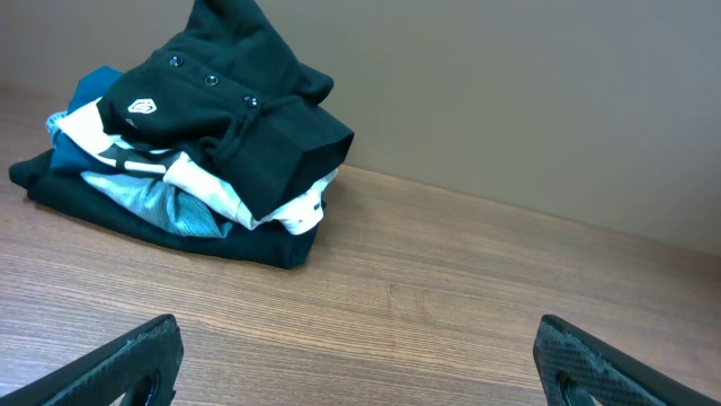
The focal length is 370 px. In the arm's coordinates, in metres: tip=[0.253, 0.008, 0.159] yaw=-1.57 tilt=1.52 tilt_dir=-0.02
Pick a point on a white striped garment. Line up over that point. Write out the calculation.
White striped garment: pixel (208, 181)
Spot straight below the gripper: below the picture
Gap right in the picture ≈ -0.109 m
Gap up in the picture ≈ 0.219 m
Picture right, in the arm's axes = (cos(yaw), sin(yaw)) = (cos(-1.57), sin(-1.57)) = (0.001, -1.000)
Picture up, in the arm's axes = (-sin(yaw), cos(yaw)) = (1.000, 0.001)
Move = gap right × picture right + gap up × picture up = -0.109 × (0.001, -1.000) + 0.219 × (1.000, 0.001) = (0.219, 0.109) m
Goal = tip + move = (0.253, 0.008) + (0.219, 0.109) = (0.472, 0.117) m
Distance to move = √(0.219² + 0.109²) = 0.245 m
Already lined up (within 0.02 m)? 0.245 ≥ 0.02, so no
